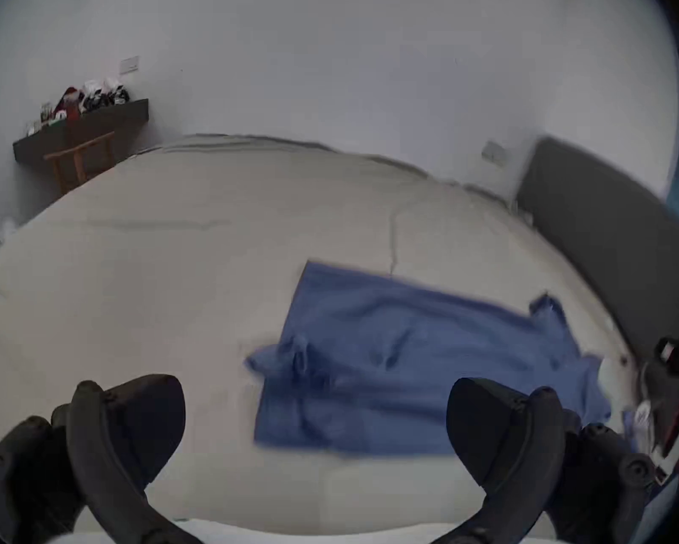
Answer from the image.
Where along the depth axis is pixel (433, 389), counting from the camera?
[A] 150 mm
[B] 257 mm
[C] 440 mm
B

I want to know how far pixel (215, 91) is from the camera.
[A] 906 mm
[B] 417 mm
A

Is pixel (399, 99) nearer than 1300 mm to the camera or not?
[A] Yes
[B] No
A

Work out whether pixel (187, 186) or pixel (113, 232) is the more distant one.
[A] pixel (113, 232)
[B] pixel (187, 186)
B

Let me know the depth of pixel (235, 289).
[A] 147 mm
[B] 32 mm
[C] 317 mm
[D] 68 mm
C

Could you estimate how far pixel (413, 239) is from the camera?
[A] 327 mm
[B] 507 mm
B

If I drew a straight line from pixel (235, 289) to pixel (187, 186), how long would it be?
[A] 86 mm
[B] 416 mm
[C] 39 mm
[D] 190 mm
B

